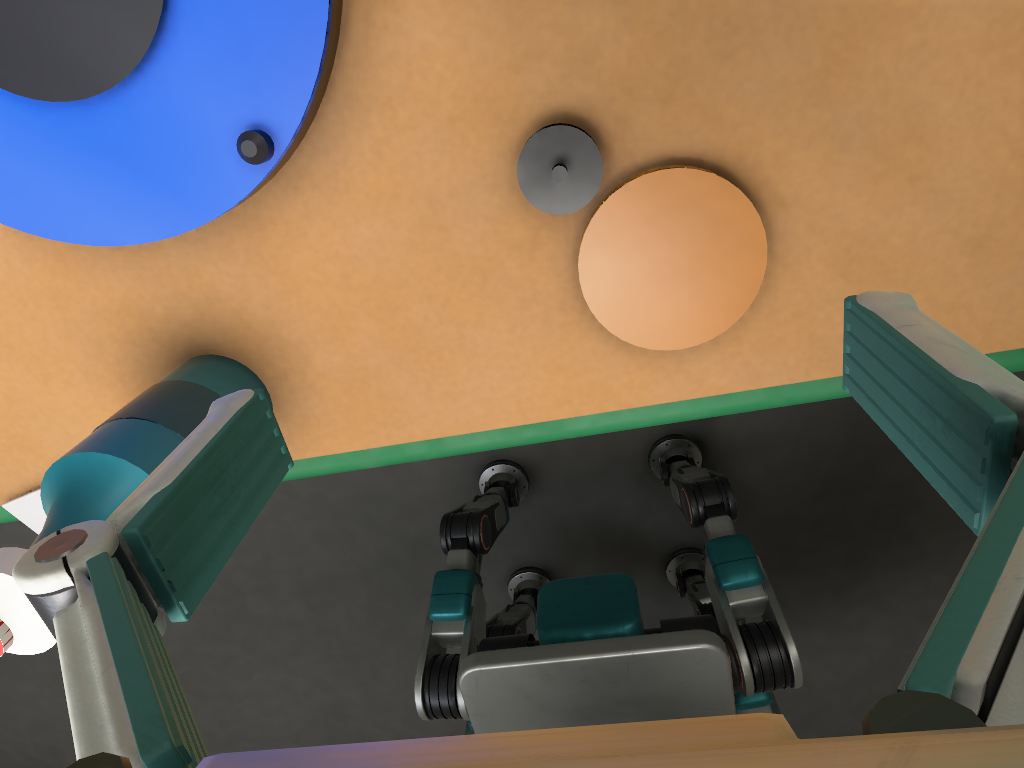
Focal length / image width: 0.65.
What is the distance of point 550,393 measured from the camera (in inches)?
16.35

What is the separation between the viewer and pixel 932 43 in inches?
12.67

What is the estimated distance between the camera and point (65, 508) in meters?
0.303

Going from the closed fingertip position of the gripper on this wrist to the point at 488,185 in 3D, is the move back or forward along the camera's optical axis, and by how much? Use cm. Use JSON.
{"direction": "forward", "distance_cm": 19.3}

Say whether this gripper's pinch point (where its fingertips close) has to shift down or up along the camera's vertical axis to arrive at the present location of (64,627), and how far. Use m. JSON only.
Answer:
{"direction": "down", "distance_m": 0.041}

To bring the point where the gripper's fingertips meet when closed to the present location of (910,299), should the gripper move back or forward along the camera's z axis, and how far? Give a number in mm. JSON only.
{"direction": "back", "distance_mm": 26}

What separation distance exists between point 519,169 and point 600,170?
41mm

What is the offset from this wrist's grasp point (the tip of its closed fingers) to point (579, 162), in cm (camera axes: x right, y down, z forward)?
(2.6, -11.3, 16.9)

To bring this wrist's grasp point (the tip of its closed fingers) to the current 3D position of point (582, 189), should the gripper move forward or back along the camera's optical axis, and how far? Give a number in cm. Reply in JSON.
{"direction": "forward", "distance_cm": 17.4}

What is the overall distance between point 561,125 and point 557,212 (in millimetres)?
43

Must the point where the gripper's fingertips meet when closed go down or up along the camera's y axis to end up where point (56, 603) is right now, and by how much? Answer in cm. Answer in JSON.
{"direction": "down", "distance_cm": 3.8}

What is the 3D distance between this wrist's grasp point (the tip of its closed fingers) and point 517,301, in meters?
0.225

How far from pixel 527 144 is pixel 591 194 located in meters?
0.041

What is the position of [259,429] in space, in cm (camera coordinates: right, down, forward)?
(-6.4, 1.2, 17.2)

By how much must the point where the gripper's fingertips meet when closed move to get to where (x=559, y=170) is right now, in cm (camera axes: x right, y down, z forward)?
(1.5, -10.6, 16.2)

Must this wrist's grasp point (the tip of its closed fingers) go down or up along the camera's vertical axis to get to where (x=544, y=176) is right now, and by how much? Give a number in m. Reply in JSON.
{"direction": "up", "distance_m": 0.107}

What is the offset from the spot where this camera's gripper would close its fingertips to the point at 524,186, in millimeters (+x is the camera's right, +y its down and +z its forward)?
(-2, -103, 176)

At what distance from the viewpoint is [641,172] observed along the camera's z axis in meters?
0.352

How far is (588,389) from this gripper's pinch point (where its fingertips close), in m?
0.243

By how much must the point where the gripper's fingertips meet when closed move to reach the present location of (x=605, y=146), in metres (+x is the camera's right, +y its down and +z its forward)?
(0.040, -0.125, 0.180)
